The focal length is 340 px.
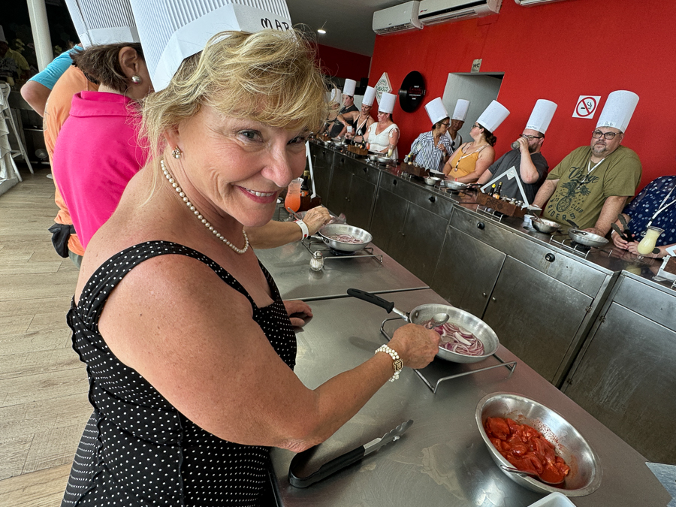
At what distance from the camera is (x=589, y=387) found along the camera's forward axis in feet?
6.84

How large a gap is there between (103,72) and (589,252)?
263cm

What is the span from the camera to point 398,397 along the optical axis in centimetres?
91

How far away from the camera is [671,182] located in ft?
8.32

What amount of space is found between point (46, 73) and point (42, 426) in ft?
6.30

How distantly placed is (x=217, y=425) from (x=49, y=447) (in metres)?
1.58

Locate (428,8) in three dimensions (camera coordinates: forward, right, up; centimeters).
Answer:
(538, 142, 384)

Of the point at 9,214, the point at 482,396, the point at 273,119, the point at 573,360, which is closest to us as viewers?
the point at 273,119

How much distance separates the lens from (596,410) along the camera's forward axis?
6.74 feet

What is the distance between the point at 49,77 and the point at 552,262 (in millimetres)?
3278

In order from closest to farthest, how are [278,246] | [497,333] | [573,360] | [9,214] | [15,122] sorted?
1. [278,246]
2. [573,360]
3. [497,333]
4. [9,214]
5. [15,122]

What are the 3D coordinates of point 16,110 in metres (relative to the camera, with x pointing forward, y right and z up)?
(4.93, -4.62, 2.07)

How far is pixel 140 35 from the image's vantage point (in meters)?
0.73

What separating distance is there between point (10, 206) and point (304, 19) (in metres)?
7.18

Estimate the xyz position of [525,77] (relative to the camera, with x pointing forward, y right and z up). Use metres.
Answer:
(4.23, 2.31, 2.17)

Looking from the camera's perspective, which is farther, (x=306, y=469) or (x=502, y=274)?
(x=502, y=274)

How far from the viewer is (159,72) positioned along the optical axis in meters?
0.65

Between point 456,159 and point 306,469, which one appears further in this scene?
point 456,159

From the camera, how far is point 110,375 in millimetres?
594

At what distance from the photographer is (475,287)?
2.77 metres

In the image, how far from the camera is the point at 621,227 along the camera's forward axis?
8.46ft

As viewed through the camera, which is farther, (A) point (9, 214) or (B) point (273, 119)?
(A) point (9, 214)

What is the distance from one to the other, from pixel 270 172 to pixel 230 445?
0.53 metres
